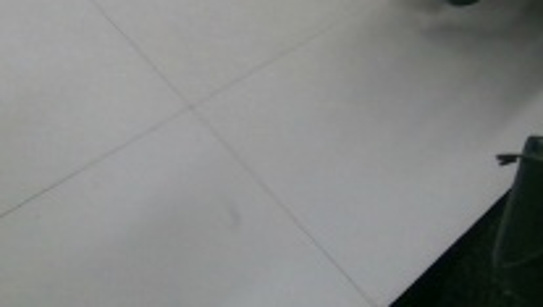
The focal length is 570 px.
Check which of the spot at pixel <373, 43> and the spot at pixel <6, 24> is farther from the camera.
(A) the spot at pixel <373, 43> (B) the spot at pixel <6, 24>
A
How far is the spot at pixel <473, 297> from where the picture was taken?
(A) 54 inches (B) 17 inches (C) 10 inches (D) 30 inches
C
Looking at this photo, would you say the spot at pixel <460, 101> is nearer to the camera than the spot at pixel <35, 6>?
(A) No (B) Yes
A
Length of the straight line joining the spot at pixel <373, 43> and the spot at pixel <35, 6>?
(A) 6 inches (B) 2 inches (C) 4 inches (D) 11 inches
A
Find the distance between the spot at pixel <457, 305> and the camera.
(A) 10 inches (B) 16 inches (C) 26 inches (D) 41 inches
A
Estimate the camera's range to the spot at pixel <344, 90>.
(A) 10 inches (B) 15 inches
A
Estimate the distance that separates the spot at pixel <473, 297> and the spot at pixel <344, 90>.
(A) 4 inches (B) 6 inches
A
